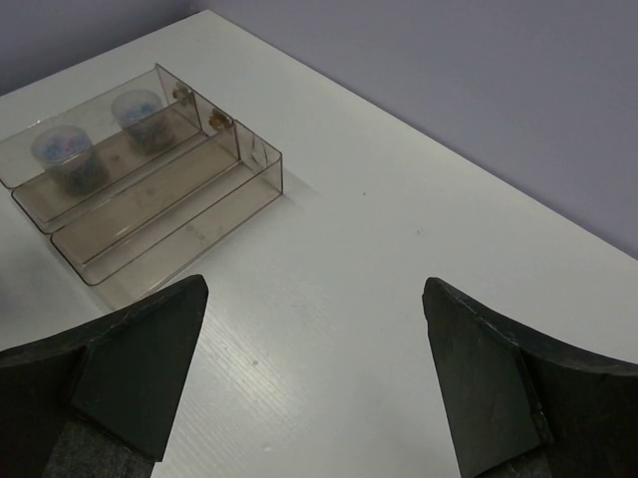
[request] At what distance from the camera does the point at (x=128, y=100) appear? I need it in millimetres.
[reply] ~483 mm
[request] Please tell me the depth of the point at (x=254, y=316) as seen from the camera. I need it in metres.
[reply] ~0.388 m
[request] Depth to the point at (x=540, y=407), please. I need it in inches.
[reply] ~2.6 in
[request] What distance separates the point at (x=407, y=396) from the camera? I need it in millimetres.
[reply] ~351 mm
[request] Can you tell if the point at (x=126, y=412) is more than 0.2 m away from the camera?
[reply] No
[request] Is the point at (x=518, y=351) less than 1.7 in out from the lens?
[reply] No
